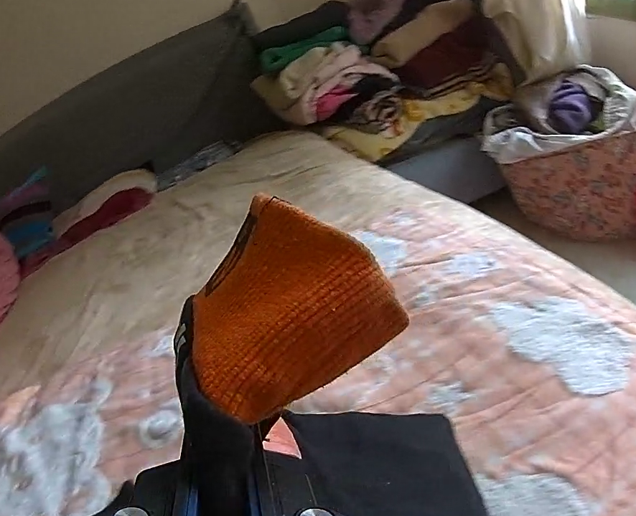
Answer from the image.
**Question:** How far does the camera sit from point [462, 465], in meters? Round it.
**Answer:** 0.25 m

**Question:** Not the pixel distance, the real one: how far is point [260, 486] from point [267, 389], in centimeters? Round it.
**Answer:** 2 cm

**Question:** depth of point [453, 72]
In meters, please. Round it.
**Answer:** 1.45 m

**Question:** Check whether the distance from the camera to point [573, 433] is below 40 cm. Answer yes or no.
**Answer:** yes

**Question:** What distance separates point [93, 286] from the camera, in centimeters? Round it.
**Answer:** 92 cm

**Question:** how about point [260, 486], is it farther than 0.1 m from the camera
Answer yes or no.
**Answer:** no

